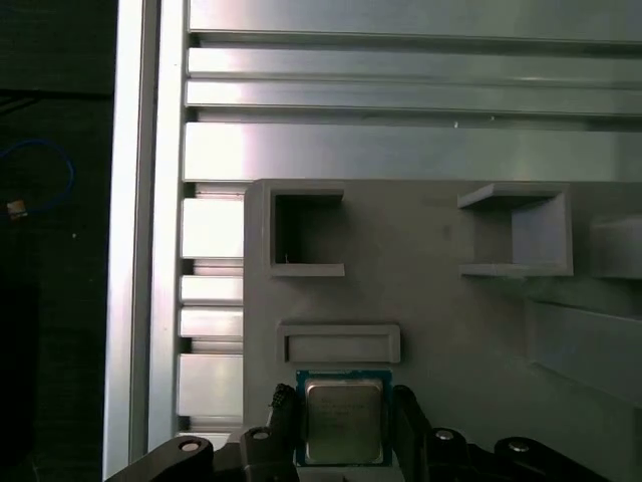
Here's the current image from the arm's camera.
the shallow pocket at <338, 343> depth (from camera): 19 centimetres
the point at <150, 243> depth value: 21 centimetres
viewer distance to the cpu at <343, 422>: 15 centimetres
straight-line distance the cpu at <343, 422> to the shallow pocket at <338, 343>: 4 centimetres
